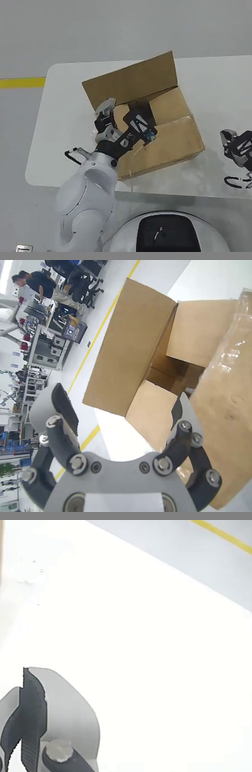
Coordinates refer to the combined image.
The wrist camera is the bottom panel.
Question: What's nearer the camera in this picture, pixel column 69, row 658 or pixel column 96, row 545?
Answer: pixel column 69, row 658

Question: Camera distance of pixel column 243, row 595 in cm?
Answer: 178.4

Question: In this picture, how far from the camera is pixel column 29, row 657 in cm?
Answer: 28.9

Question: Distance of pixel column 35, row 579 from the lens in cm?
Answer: 36.3

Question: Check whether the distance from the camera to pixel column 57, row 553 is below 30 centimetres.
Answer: no

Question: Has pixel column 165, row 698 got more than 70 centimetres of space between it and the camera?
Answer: no

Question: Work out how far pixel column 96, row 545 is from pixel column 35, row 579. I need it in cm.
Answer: 13.3

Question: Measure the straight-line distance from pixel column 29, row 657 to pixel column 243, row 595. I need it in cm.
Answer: 168.2

